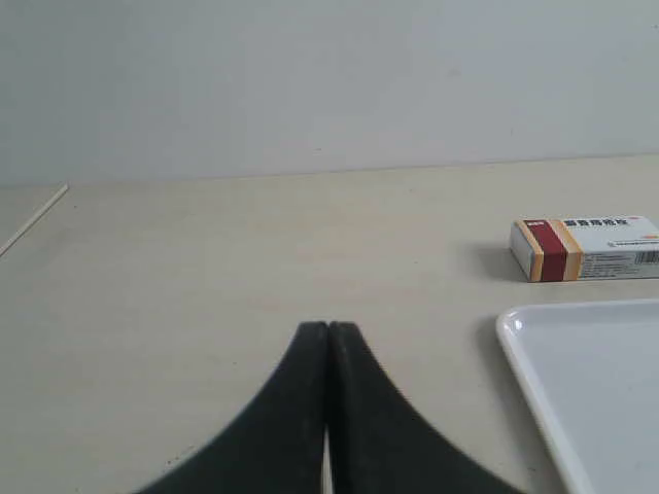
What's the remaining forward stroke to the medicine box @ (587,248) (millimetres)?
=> 301 mm.
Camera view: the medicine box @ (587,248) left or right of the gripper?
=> Right.
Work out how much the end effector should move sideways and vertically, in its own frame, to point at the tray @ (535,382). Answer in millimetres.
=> Right by 141 mm / down by 153 mm.
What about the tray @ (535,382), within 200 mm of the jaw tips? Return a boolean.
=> False
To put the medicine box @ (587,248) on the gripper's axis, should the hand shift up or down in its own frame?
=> Down.
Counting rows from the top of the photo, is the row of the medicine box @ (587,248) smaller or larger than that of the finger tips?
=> Smaller.
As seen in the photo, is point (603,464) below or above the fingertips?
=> Below.
